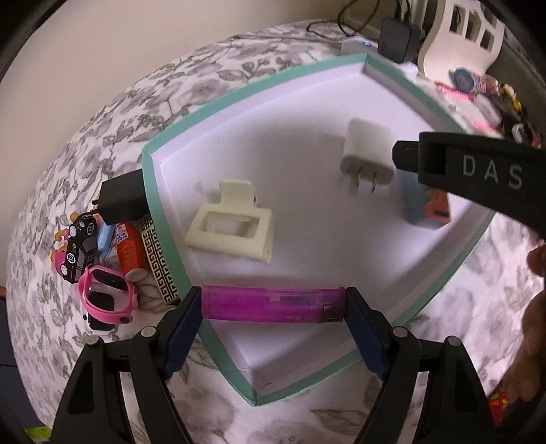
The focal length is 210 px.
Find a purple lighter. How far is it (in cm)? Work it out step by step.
Position in the image: (273, 304)
Opposite edges: (272, 323), (273, 288)
Size in the image = √((273 - 272)² + (323 - 288)²) = 35 px
True size ≈ 1.9 cm
Distance from the camera = focal length × true size / size in the image = 210 × 1.9 / 35 = 11.4 cm
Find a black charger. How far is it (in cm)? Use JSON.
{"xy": [123, 198], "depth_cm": 13.8}
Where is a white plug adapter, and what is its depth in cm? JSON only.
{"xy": [367, 154], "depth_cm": 12.5}
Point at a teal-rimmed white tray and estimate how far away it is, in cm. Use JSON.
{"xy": [164, 219], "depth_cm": 14.3}
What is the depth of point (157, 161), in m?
0.177
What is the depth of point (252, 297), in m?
0.106
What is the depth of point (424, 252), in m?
0.127
